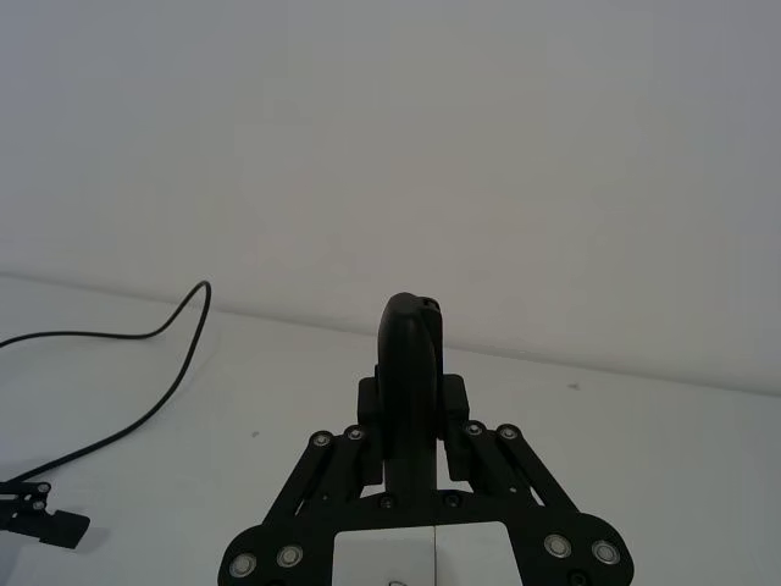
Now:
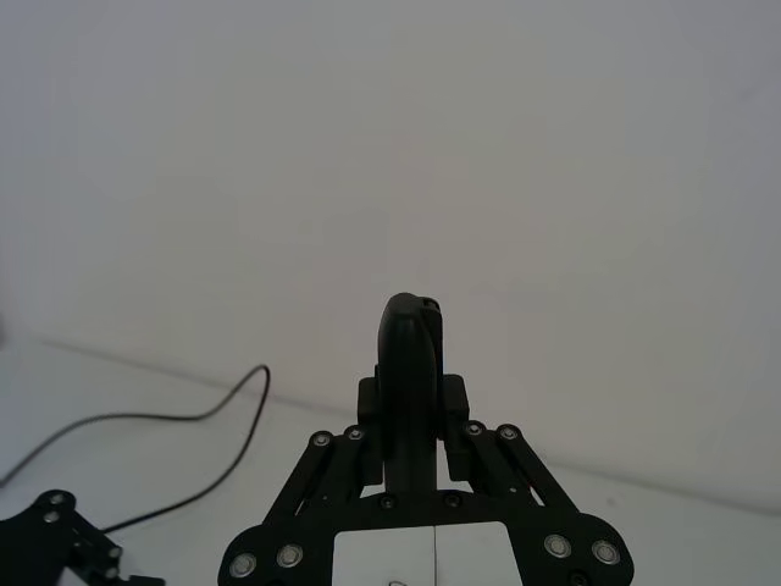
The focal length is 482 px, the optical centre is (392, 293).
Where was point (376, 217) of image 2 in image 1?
[317, 98]
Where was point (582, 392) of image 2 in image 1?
[543, 280]
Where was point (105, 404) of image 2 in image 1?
[36, 328]
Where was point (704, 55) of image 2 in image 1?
out of view
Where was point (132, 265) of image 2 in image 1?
[49, 175]
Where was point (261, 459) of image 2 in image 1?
[211, 370]
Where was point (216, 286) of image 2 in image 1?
[148, 192]
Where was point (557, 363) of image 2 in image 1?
[516, 250]
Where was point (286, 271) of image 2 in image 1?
[223, 169]
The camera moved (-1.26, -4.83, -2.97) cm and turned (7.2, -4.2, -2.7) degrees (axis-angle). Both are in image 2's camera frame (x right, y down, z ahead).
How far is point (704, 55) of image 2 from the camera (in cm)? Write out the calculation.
Match in image 1: out of view, so can't triangulate
Depth by eye ≈ 36.5 cm
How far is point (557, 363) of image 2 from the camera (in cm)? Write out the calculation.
Match in image 1: (516, 250)
Lens distortion: small
Corrected for the turn = (516, 250) rotated by (-7.2, 4.2, 2.7) degrees = (555, 317)
Disparity in y = 317 - 363 = -46 px
Pixels from centre = 317 - 293 = 24 px
Depth = (focal length · move down - pixels from centre · move ahead) / disparity = (482 · (-4.83) - 24 · (-2.97)) / (-46) = (-2328.06 - (-71.28)) / (-46) = -2256.78 / (-46) = 49.1 cm
